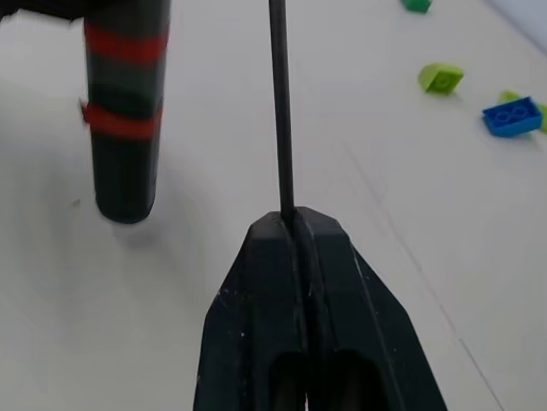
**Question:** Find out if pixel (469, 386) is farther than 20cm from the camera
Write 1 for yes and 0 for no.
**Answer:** 1

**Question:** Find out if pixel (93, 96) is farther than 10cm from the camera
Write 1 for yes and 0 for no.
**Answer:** 1

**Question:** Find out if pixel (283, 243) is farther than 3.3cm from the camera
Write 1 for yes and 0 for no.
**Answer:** 1

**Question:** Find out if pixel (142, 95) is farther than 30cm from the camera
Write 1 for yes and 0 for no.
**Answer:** 0

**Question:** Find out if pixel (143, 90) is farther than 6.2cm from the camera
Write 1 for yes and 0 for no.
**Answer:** 1

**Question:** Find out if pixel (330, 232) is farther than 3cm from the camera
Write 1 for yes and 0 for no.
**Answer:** 1

